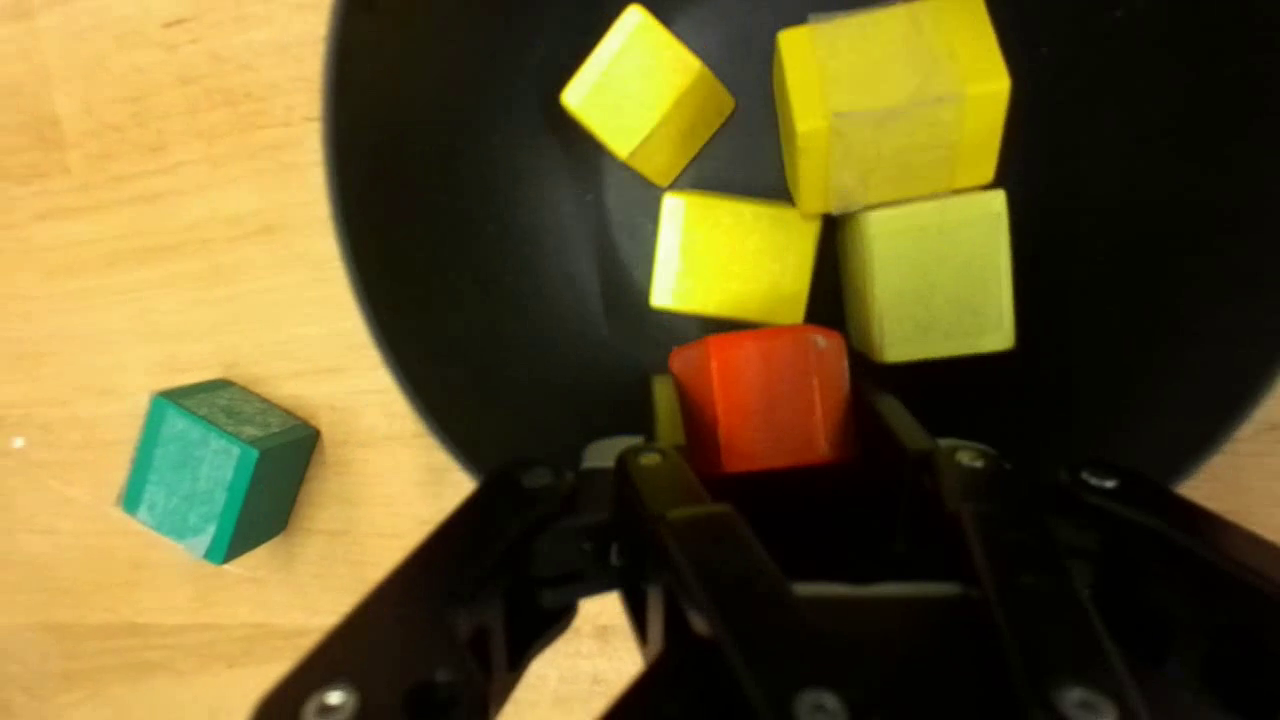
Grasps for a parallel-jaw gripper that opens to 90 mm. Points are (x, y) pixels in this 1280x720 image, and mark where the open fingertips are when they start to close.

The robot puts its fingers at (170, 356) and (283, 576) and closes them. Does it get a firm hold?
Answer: Yes

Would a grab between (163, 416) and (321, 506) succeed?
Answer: Yes

